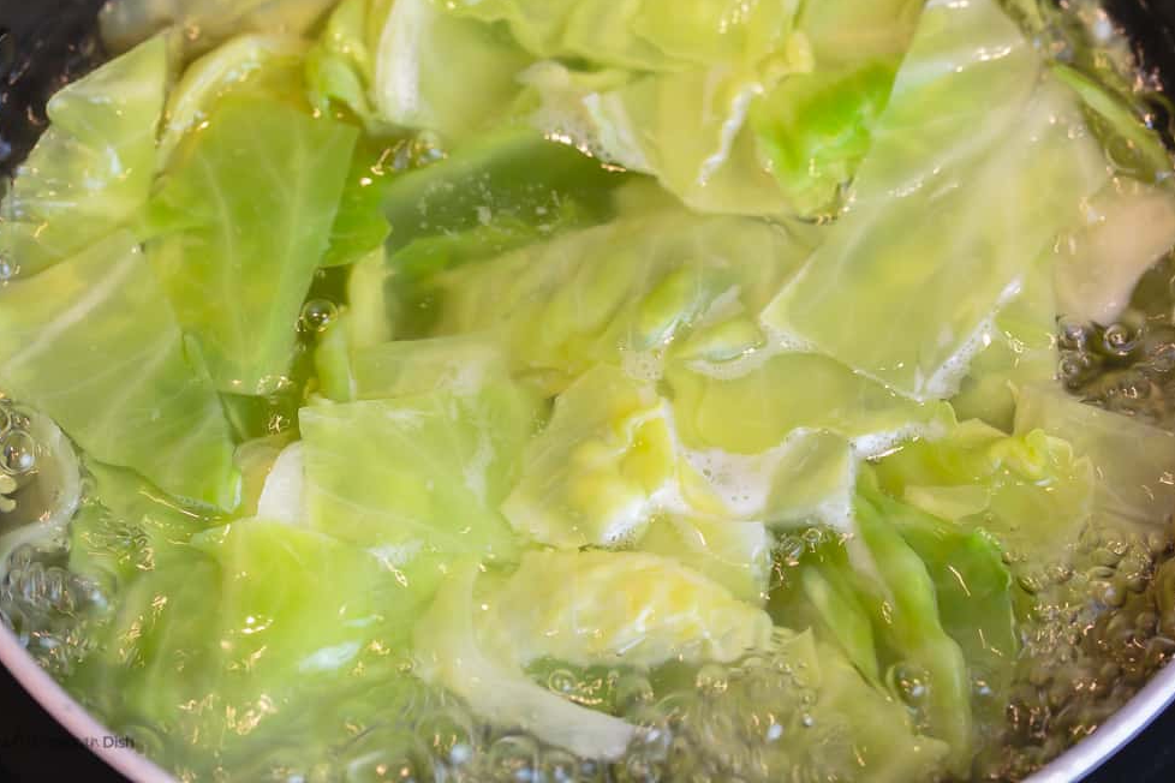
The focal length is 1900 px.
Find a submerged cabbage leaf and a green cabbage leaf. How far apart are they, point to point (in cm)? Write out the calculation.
Submerged cabbage leaf: pixel (655, 25), depth ≈ 36.9 cm
Green cabbage leaf: pixel (106, 369), depth ≈ 33.8 cm
Offset in the image plane ≈ 11.8 cm
Depth offset = 36.9 - 33.8 = 3.1 cm
Total distance = √(offset in the image plane² + depth offset²) = √(11.8² + 3.1²) = 12.2 cm
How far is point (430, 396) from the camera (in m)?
0.335
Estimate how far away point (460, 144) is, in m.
0.367
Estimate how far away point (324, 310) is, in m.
0.353
